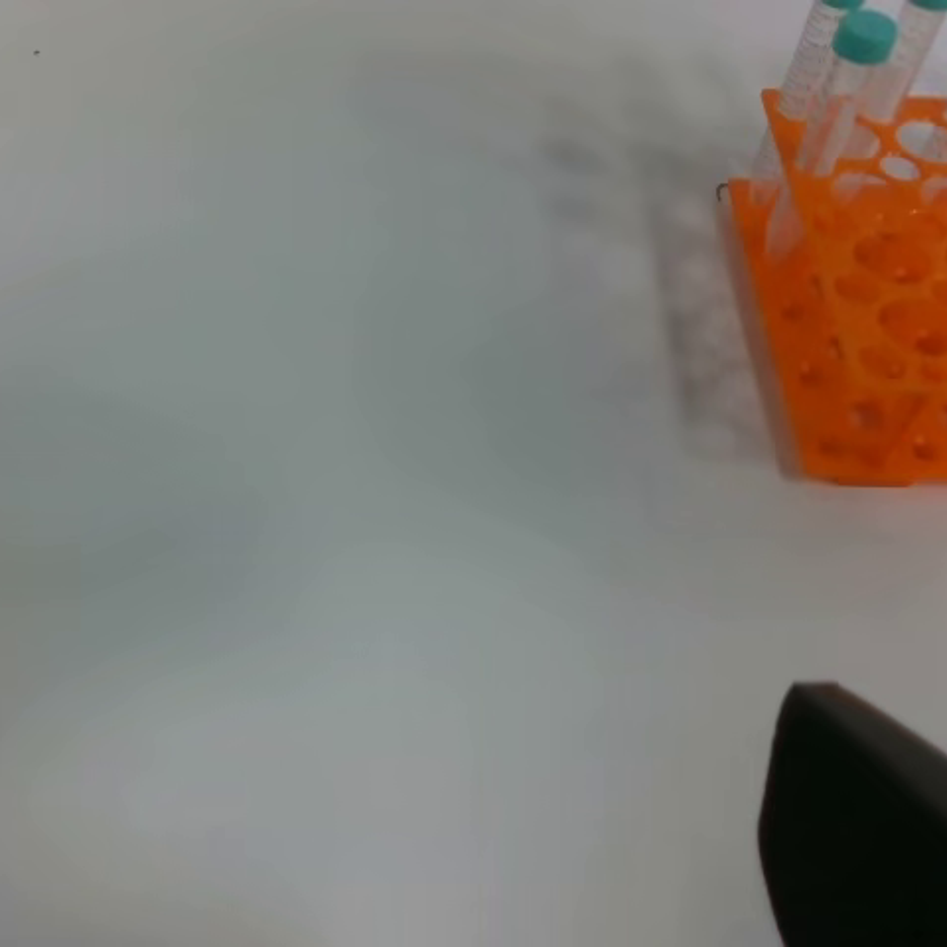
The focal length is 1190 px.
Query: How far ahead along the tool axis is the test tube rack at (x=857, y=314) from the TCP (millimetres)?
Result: 349mm
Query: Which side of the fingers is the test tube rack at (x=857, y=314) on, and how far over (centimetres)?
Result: right 19.6cm
